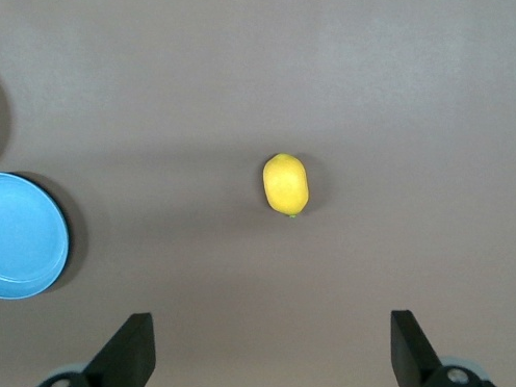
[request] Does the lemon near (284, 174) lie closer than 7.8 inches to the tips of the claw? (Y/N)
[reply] N
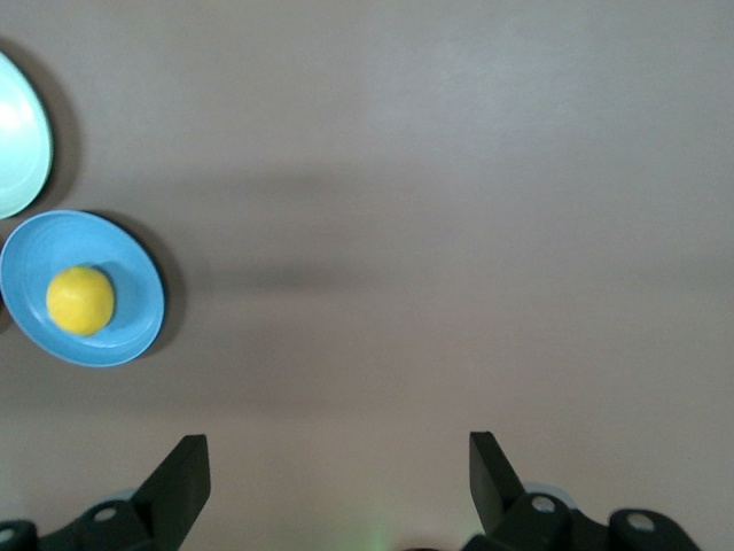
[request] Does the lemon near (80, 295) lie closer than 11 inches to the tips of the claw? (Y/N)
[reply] N
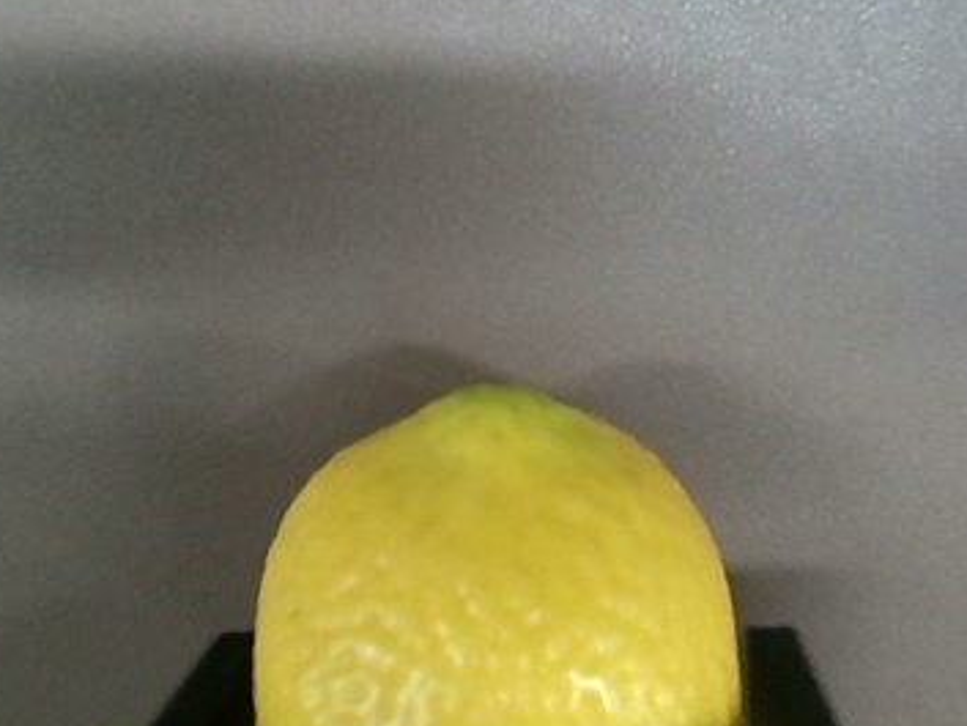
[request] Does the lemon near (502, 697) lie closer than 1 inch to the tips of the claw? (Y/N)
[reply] N
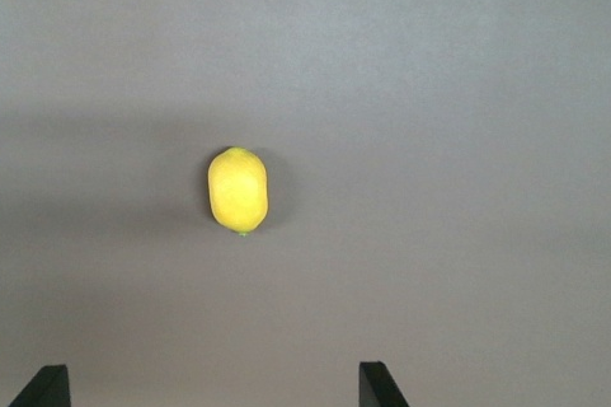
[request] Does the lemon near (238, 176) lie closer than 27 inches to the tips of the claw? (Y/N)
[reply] Y
